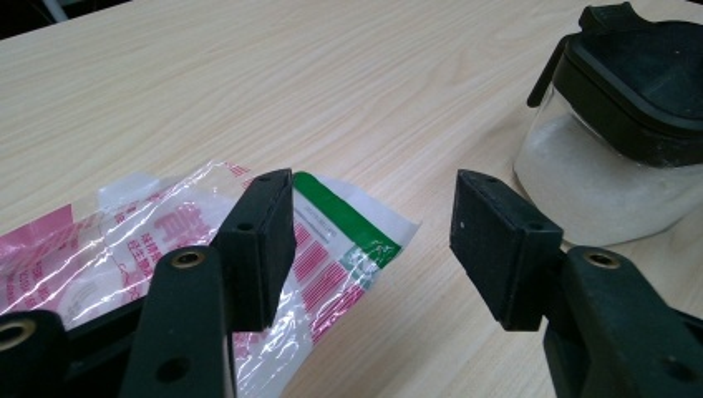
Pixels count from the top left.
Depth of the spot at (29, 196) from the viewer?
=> 0.222 metres
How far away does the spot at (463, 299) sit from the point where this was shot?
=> 0.176 metres
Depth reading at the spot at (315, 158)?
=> 0.240 metres
